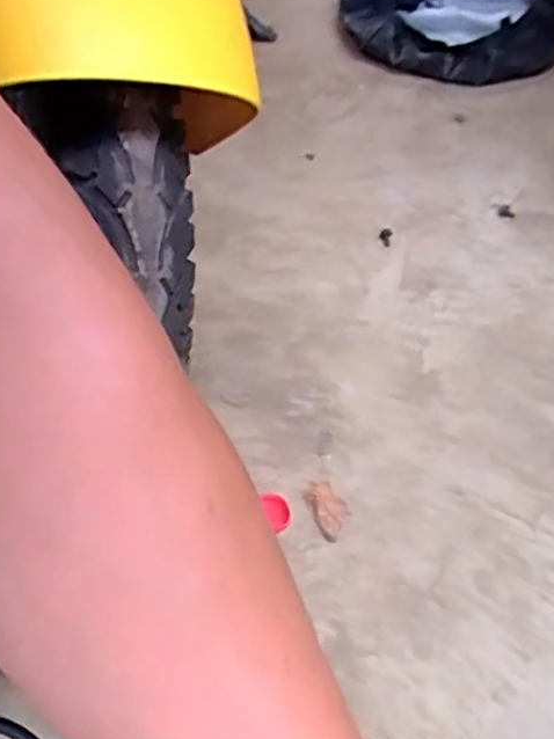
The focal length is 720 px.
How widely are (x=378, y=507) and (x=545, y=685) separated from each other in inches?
7.22

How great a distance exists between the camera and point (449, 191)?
86.8 cm

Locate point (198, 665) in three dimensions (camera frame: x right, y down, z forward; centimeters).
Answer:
(-1.8, 6.9, 16.3)

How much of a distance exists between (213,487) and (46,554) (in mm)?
41

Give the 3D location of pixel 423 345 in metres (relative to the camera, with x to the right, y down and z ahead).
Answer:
(0.146, -0.023, 0.719)

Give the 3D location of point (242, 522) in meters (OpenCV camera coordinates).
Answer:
(-0.009, 0.039, 0.179)

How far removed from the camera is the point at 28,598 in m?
0.16

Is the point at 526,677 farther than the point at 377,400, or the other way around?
the point at 377,400

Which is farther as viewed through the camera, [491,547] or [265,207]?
[265,207]

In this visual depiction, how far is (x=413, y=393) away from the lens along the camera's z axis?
67.8 cm

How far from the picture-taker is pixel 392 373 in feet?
2.27

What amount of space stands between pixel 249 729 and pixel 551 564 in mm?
487

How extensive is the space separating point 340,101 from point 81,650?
0.91m

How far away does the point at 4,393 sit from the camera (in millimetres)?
162

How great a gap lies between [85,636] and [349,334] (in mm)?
578

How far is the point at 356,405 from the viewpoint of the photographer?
0.67 m

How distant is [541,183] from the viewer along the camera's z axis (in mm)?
865

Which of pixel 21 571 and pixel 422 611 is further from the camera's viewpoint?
pixel 422 611

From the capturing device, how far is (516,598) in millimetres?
564

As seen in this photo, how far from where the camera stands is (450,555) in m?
0.58

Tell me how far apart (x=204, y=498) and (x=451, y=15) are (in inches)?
43.87

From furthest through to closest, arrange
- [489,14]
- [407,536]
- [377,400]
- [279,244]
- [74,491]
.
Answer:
[489,14], [279,244], [377,400], [407,536], [74,491]

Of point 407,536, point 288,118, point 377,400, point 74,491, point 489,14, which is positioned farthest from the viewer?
point 489,14
